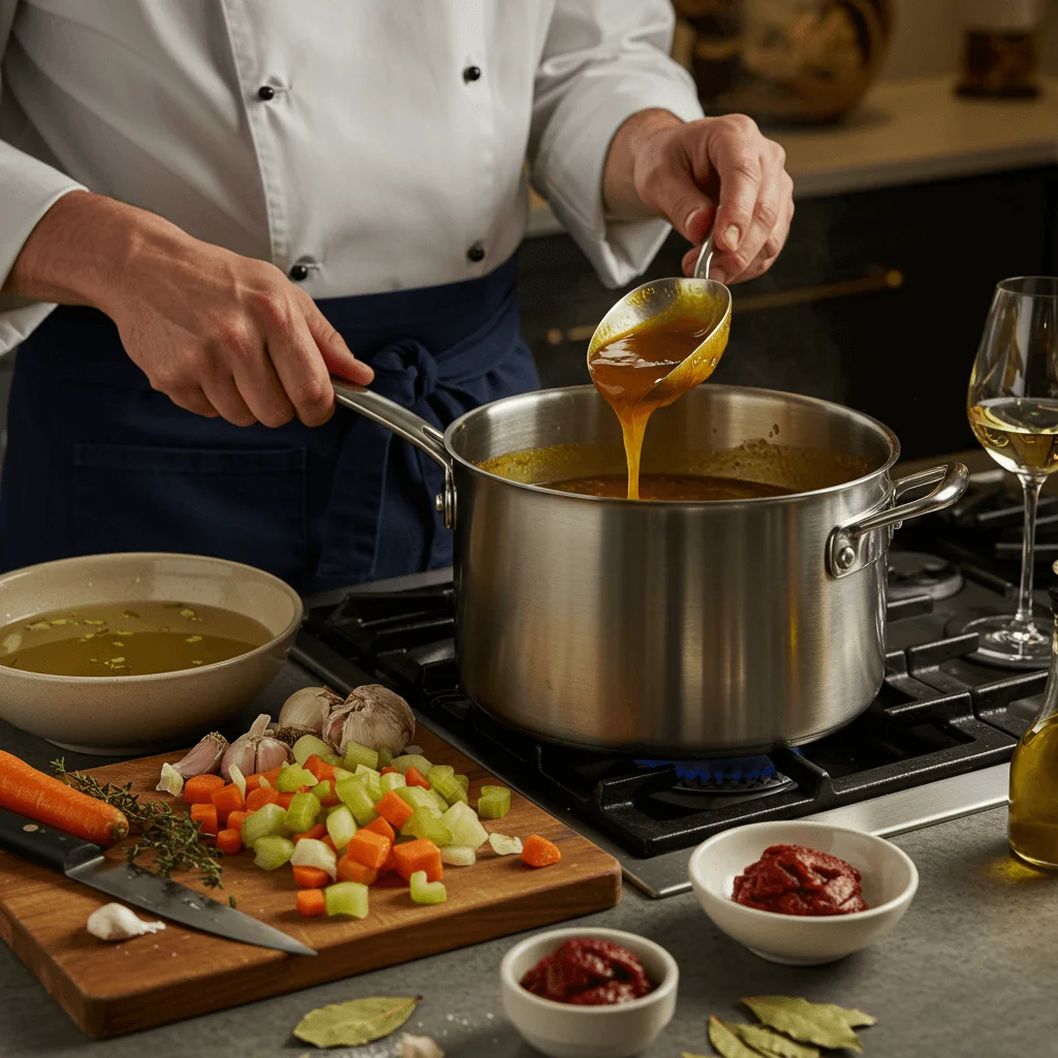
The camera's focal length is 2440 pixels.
Is the ladle bowl at (659, 304) nearer than 10 ft to the camera or not?
Answer: yes
Depth estimate for the thyme sprig at (153, 830), please. Report lengths in feet. A rough figure will do. Digits only.
Answer: 4
Work out how far the ladle bowl at (659, 304) is from the black stove grate at (659, 800). Report lengths in feet. A rough figure will do. Digits only.
Answer: 1
Find the distance between the black stove grate at (659, 800) and the camera. Report lengths in feet. A rough figure will do. Digits only.
Answer: 4
The small white bowl at (799, 930) and pixel (289, 41): which one is nearer to the camera?
Answer: small white bowl at (799, 930)
